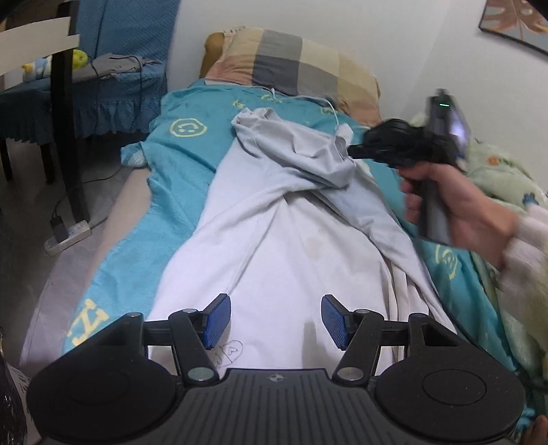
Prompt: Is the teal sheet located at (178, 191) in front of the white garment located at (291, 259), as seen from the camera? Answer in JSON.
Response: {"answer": false}

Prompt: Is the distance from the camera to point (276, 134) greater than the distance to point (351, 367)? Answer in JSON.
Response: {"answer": true}

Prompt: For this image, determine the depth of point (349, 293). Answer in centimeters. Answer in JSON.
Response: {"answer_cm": 26.8}

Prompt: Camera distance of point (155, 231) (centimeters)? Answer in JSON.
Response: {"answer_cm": 27.9}

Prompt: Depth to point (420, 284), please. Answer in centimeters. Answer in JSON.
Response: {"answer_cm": 28.2}

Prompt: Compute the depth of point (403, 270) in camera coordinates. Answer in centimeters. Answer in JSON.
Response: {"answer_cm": 29.8}

